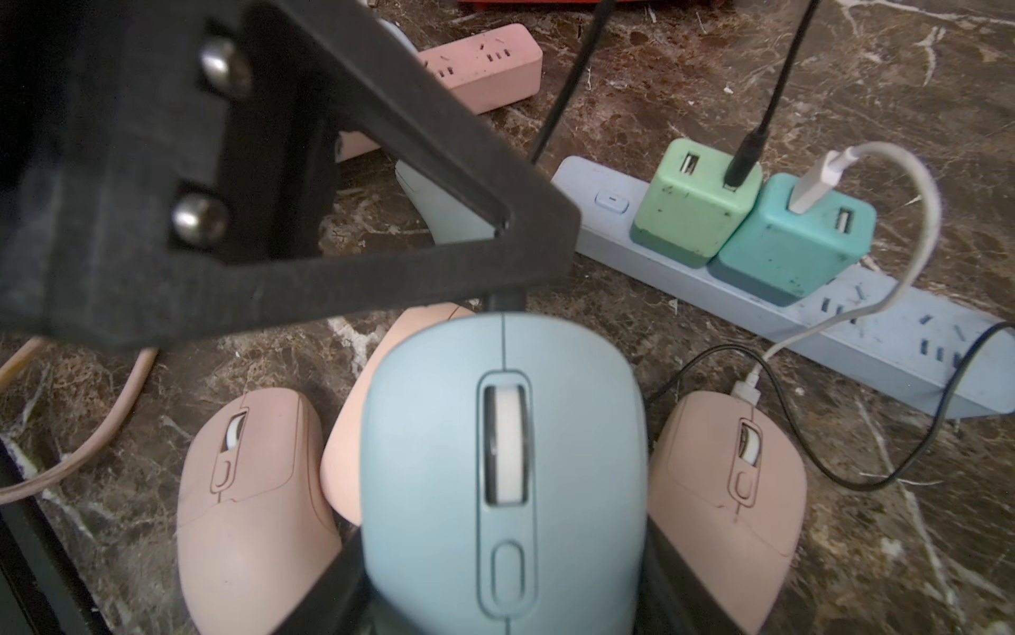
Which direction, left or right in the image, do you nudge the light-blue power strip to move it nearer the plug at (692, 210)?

left

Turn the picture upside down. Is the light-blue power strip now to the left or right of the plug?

left

